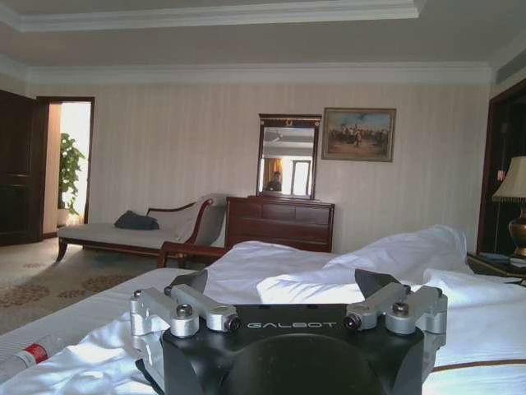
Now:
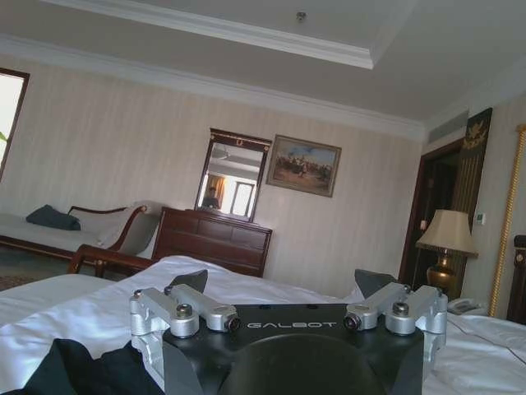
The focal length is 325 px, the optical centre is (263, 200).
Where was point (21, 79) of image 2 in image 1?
[89, 103]
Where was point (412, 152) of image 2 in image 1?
[479, 97]
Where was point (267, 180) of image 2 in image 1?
[322, 155]
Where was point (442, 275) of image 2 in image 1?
[525, 227]
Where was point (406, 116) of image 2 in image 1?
[466, 59]
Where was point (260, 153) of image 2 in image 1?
[312, 129]
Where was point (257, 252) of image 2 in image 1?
[322, 227]
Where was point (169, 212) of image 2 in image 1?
[233, 201]
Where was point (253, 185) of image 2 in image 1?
[310, 162]
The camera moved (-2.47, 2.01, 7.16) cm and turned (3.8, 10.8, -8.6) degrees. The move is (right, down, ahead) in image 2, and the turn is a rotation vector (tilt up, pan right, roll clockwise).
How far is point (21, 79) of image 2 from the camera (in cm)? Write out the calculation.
Match in image 1: (89, 103)
Lens distortion: small
Corrected for the turn = (89, 103) rotated by (-3.8, -10.8, 8.6) degrees = (23, 83)
Parallax in y = 83 - 79 = 4 px, too small to triangulate
Estimated depth ≈ 386.3 cm
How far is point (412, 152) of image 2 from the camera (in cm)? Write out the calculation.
Match in image 1: (479, 97)
Lens distortion: small
Corrected for the turn = (479, 97) rotated by (-3.8, -10.8, 8.6) degrees = (407, 154)
Parallax in x = 407 - 412 = -5 px, too small to triangulate
Estimated depth ≈ 381.8 cm
